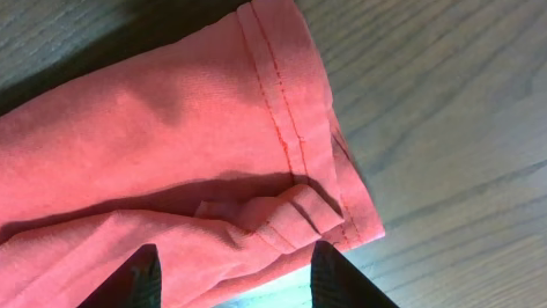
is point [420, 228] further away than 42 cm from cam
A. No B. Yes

A

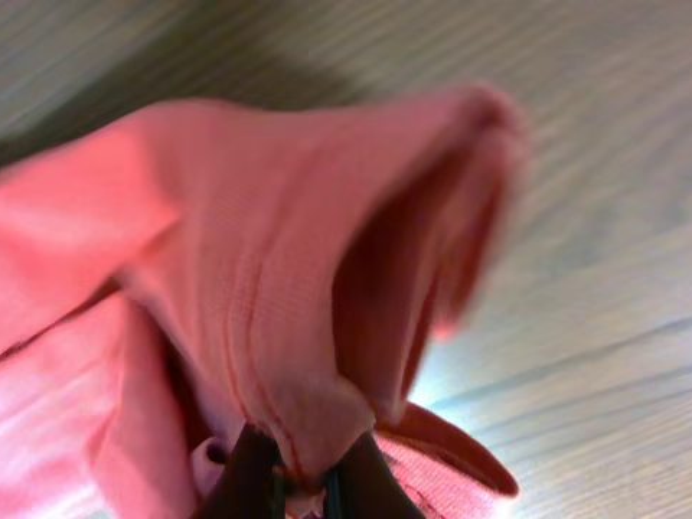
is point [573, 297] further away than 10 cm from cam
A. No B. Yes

B

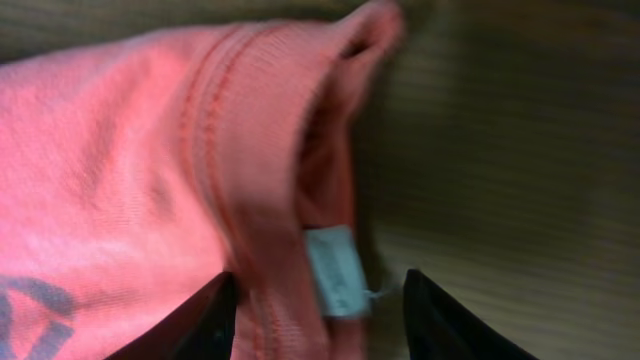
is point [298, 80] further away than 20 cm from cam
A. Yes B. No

B

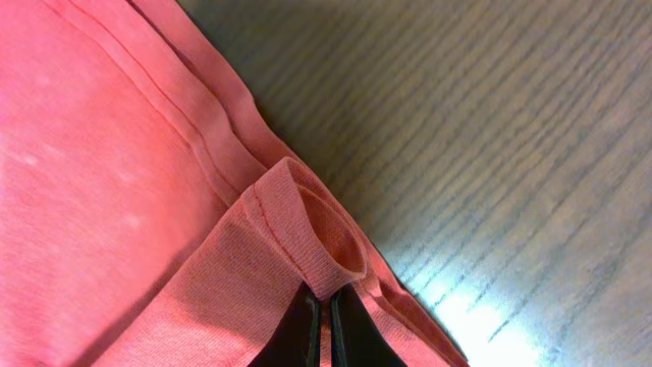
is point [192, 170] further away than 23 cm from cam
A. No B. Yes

A

